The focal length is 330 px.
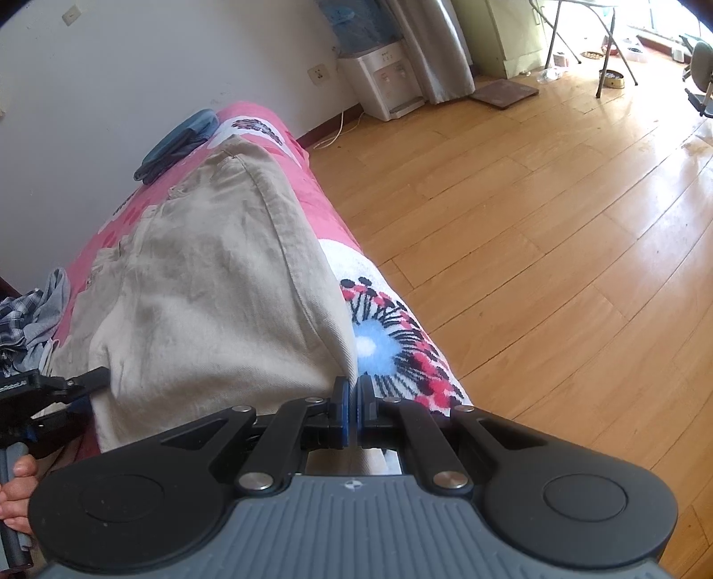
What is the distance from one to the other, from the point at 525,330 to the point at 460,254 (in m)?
0.271

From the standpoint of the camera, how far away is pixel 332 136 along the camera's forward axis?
5.018 feet

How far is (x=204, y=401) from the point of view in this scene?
0.192 meters

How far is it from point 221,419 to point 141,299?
11.34 inches

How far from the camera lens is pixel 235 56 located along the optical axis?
1161 mm

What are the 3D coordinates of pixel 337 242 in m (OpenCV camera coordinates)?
(-0.013, -0.056, 0.284)

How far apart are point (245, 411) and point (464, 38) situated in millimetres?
1831

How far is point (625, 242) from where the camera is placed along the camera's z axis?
622 millimetres

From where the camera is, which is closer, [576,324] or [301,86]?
[576,324]

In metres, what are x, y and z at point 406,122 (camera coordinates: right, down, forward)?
(0.242, -0.836, 1.331)

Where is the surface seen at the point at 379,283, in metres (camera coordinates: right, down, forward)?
(0.021, -0.018, 0.252)

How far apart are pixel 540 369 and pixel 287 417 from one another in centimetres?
63.8

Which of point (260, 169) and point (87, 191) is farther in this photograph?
point (87, 191)

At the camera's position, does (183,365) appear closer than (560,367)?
Yes

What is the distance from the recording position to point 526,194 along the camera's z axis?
2.736ft

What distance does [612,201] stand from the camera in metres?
0.693

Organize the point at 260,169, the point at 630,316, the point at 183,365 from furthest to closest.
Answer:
1. the point at 630,316
2. the point at 260,169
3. the point at 183,365

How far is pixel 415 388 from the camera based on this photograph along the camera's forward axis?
0.578ft

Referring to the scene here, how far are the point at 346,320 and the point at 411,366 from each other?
4.7 cm

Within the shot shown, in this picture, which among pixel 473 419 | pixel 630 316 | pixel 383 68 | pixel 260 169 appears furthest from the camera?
pixel 383 68

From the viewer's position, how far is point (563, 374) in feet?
1.830

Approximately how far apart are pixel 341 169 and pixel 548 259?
2.994 feet

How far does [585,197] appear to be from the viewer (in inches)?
29.21
